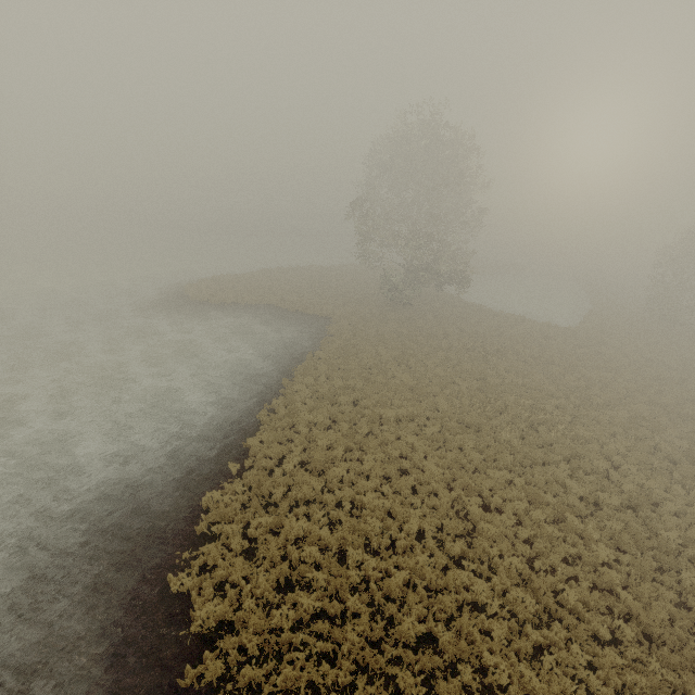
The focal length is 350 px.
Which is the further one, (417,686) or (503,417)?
(503,417)

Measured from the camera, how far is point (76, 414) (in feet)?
54.5

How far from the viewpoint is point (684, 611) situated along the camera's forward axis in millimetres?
10125

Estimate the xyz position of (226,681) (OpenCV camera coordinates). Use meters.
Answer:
(-2.78, 7.66, 7.97)

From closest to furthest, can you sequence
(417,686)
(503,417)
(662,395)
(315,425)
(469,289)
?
1. (417,686)
2. (315,425)
3. (503,417)
4. (662,395)
5. (469,289)

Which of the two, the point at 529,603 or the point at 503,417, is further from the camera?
the point at 503,417

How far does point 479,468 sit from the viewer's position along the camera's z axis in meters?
15.1

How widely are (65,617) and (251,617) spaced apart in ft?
16.0

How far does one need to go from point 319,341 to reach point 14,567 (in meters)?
19.8

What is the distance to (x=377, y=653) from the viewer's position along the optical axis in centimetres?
872

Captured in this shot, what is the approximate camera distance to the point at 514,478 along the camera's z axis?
14828 mm

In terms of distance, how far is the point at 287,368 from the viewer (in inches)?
885

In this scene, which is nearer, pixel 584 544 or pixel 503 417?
pixel 584 544

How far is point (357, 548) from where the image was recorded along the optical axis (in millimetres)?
11188

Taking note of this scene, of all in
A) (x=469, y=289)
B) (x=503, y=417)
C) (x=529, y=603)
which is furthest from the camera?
(x=469, y=289)
